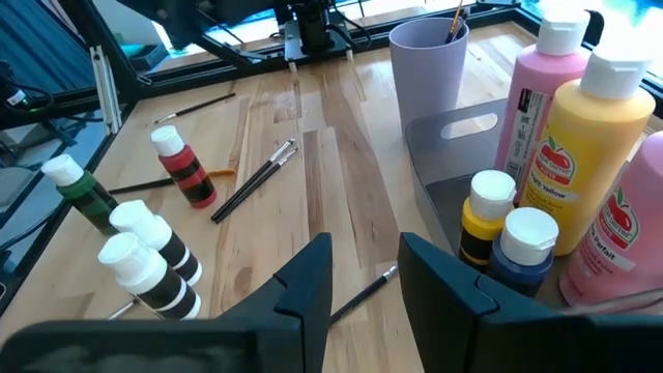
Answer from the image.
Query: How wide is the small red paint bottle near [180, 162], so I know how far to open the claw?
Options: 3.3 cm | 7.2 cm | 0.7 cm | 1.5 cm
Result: 3.3 cm
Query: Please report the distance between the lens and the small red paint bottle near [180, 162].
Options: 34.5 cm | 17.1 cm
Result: 34.5 cm
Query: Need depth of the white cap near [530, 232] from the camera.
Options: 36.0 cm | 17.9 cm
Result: 17.9 cm
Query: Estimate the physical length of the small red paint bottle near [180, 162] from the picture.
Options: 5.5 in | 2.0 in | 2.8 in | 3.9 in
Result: 3.9 in
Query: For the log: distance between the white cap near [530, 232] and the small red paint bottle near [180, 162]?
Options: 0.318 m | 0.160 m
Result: 0.318 m
